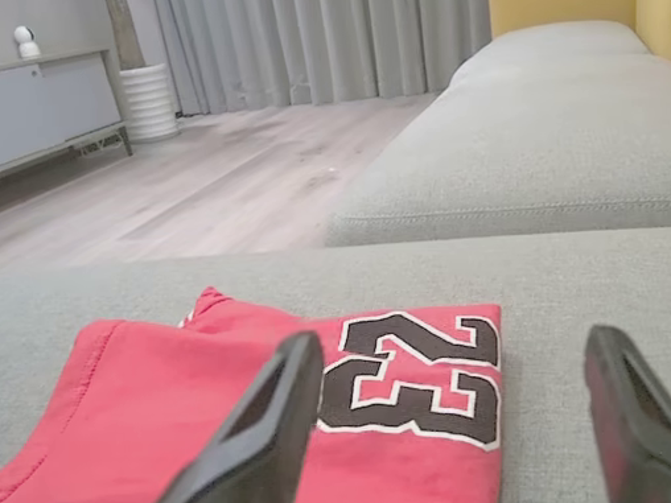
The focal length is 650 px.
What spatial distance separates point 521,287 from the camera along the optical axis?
15.18 inches

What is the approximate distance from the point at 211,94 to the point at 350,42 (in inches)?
38.62

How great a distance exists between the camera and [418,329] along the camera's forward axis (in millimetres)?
299

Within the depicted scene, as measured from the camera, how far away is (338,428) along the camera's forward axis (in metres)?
0.245

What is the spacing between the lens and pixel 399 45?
12.710 feet

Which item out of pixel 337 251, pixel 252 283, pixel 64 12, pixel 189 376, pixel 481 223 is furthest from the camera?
pixel 64 12

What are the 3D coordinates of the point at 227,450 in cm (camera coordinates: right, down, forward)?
(-1.3, 2.5, 8.3)

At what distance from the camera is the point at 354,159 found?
100.89 inches

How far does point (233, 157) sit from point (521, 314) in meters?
2.673

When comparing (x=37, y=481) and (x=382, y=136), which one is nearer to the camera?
(x=37, y=481)

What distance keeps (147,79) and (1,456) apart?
3.487 metres

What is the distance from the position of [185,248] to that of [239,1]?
2.665 metres

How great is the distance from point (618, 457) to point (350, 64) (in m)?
4.091

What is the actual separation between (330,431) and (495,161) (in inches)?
22.99

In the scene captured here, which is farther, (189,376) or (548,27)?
(548,27)

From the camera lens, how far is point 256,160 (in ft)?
9.189

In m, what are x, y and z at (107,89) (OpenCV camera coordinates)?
(-1.031, -0.741, 3.254)

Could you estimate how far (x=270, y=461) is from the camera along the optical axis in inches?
3.20

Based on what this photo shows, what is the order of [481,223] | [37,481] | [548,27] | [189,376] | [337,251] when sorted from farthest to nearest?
[548,27]
[481,223]
[337,251]
[189,376]
[37,481]

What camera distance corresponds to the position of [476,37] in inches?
146.40

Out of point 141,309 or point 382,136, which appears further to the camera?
point 382,136

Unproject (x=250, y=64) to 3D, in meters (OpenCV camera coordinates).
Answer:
(-0.504, -1.143, 4.208)

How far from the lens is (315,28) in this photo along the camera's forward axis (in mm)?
3995
